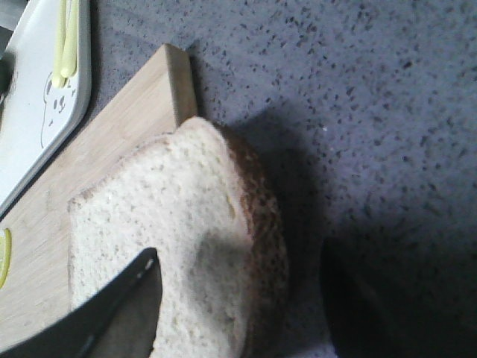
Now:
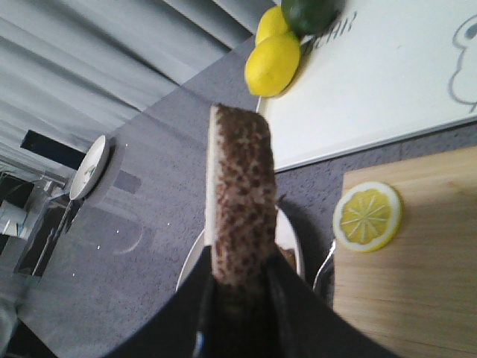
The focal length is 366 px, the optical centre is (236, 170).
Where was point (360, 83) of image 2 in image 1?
[16, 139]
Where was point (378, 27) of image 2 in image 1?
[23, 87]
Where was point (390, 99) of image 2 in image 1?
[24, 151]
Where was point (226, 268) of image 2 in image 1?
moved
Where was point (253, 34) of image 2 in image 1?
out of view
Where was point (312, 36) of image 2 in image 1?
[0, 98]
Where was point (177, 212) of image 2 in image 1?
out of view
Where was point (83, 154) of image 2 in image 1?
out of view
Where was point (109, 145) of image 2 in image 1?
out of view
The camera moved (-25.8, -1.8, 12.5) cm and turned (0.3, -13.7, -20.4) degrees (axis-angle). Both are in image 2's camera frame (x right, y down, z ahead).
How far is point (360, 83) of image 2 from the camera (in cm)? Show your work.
Match in image 1: (16, 139)
Lens distortion: small
With the camera's turn undone = (16, 139) rotated by (-0.3, 13.7, 20.4) degrees = (141, 91)
Shift in x = 141 - 360 = -219 px
Pixels from centre = 141 - 236 = -95 px
Depth = (focal length * move right - pixels from centre * move ahead) / shift = (366 * (-25.8) - (-95) * 12.5) / (-219) = (-9442.8 - (-1187.5)) / (-219) = -8255.3 / (-219) = 37.7 cm
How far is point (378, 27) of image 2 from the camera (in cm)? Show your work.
Match in image 1: (23, 87)
Lens distortion: small
With the camera's turn undone = (23, 87) rotated by (-0.3, 13.7, 20.4) degrees = (163, 48)
Shift in x = 163 - 378 = -215 px
Pixels from centre = 163 - 236 = -73 px
Depth = (focal length * move right - pixels from centre * move ahead) / shift = (366 * (-25.8) - (-73) * 12.5) / (-215) = (-9442.8 - (-912.5)) / (-215) = -8530.3 / (-215) = 39.7 cm
